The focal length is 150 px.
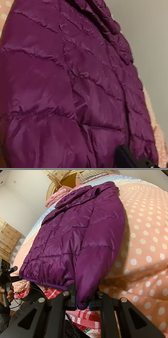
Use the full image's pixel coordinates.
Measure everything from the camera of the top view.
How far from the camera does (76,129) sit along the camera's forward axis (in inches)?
5.56

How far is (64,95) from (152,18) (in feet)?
6.68

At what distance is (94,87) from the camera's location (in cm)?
19.9

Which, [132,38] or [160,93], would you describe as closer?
[160,93]

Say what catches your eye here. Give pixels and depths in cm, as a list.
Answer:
- purple quilted jacket (63, 79): 15.9 cm

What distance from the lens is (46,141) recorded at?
107mm

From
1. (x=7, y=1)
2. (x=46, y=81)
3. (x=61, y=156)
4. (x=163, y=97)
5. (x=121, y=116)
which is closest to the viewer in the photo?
(x=61, y=156)

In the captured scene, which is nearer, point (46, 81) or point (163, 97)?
point (46, 81)

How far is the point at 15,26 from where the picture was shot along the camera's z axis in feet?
0.46

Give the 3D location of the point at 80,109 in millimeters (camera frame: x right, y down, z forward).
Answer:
(-4, 27, 161)

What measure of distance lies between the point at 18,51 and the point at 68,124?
8.2cm

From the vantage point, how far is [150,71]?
5.229ft

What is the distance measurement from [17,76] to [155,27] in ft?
6.46

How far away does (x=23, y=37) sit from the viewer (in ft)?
0.46

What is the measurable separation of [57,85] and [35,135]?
5.8cm

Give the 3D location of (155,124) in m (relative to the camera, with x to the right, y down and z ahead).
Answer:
(0.326, 0.163, 0.606)

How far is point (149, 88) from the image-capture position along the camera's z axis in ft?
5.09

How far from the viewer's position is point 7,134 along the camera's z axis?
0.09 metres
